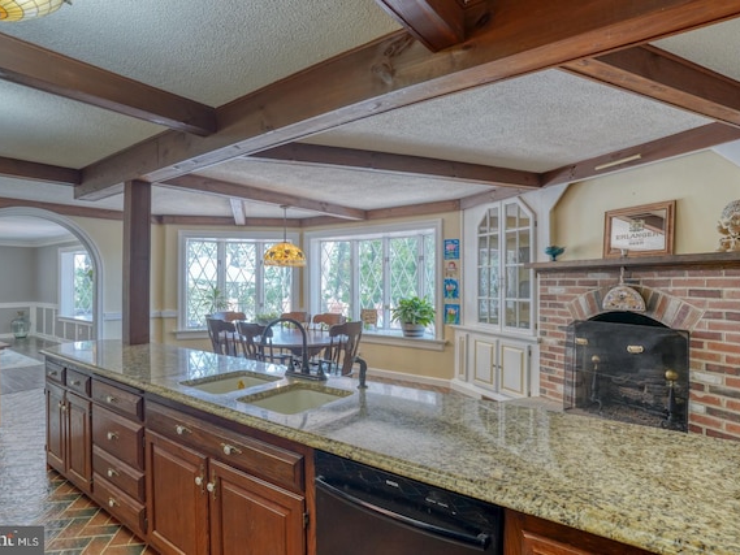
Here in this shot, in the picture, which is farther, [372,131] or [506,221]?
[506,221]

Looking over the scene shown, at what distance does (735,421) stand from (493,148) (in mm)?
2288

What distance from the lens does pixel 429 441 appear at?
1.32 metres

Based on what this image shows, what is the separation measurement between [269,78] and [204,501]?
192cm

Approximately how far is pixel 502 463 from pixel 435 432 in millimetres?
283

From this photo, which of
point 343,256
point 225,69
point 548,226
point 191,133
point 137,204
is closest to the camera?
point 225,69

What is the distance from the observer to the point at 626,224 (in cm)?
334

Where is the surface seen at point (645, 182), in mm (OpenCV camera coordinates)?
(2051, -706, 3246)

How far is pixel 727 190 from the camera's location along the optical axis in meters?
2.79

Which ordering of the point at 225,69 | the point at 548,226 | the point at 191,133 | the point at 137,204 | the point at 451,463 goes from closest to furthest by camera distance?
the point at 451,463 < the point at 225,69 < the point at 191,133 < the point at 137,204 < the point at 548,226

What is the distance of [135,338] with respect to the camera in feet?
11.0

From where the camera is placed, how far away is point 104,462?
7.88 ft

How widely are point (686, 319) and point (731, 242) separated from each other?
21.5 inches

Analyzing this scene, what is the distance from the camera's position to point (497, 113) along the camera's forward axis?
98.8 inches

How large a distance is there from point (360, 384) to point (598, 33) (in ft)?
5.04

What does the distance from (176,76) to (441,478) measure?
2.08 metres

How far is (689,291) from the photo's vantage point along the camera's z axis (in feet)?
9.33

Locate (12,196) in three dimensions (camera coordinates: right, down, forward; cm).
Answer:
(-397, -89, 485)

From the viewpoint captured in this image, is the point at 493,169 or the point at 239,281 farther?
the point at 239,281

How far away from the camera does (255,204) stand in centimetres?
542

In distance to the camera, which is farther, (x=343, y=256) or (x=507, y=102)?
(x=343, y=256)

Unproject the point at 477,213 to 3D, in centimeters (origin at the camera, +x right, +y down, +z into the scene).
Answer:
(123, -72, 496)

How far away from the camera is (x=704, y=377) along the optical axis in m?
2.74
